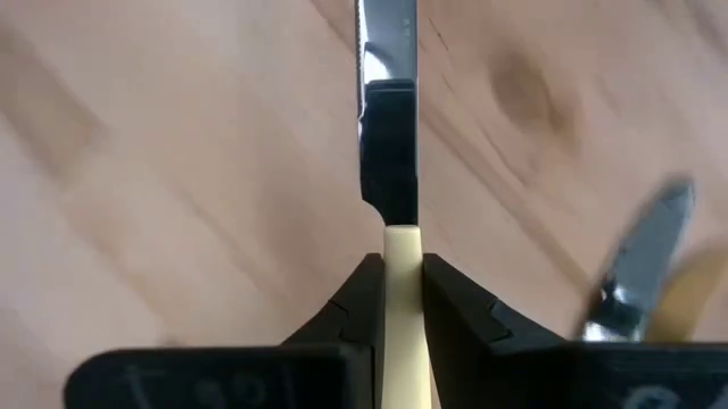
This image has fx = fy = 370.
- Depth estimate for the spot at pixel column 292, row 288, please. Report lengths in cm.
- 13.4 cm.
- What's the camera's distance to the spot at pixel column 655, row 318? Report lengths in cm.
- 12.6 cm.
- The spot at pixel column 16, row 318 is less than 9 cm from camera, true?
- No.
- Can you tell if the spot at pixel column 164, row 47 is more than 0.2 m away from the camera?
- No.
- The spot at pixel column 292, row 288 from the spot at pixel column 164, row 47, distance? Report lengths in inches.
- 3.8 in.
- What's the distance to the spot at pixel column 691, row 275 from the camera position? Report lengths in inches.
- 4.9 in.
